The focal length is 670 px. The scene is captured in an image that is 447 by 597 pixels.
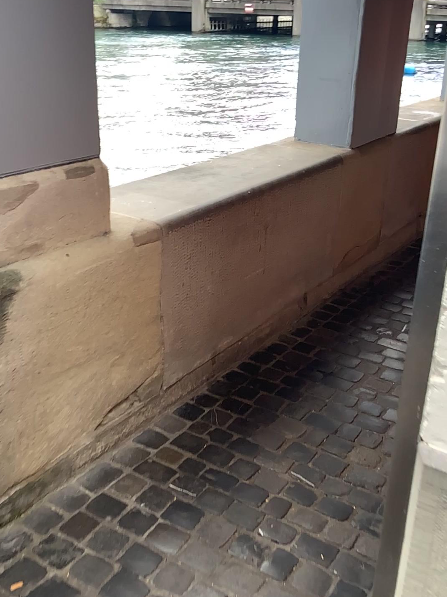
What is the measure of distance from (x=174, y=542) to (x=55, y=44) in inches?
51.7

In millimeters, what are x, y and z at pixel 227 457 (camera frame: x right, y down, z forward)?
(12, 498, 2098)

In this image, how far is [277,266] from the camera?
9.09 ft

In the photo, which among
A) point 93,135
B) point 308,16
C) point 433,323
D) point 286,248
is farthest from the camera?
point 308,16

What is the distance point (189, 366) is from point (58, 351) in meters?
0.68

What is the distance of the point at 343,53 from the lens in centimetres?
304

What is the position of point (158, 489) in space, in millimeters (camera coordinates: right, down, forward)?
(-189, 554, 1950)

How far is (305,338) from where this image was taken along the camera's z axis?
9.47 ft

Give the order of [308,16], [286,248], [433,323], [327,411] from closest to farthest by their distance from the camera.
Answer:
1. [433,323]
2. [327,411]
3. [286,248]
4. [308,16]

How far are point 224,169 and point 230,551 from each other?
59.7 inches

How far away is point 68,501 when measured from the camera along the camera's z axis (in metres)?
1.89

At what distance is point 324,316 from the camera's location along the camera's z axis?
3092mm

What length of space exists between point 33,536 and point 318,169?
1837mm

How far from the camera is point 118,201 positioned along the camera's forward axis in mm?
2232

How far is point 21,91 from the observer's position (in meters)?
1.62

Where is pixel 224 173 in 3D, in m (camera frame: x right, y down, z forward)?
(0.00, -0.50, 2.65)

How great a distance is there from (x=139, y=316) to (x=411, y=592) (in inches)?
49.9

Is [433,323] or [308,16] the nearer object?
[433,323]

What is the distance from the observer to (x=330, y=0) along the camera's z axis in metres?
2.96

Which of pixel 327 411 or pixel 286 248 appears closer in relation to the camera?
pixel 327 411

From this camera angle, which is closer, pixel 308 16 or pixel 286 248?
pixel 286 248

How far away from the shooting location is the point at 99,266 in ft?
6.24

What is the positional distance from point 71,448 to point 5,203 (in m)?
0.77
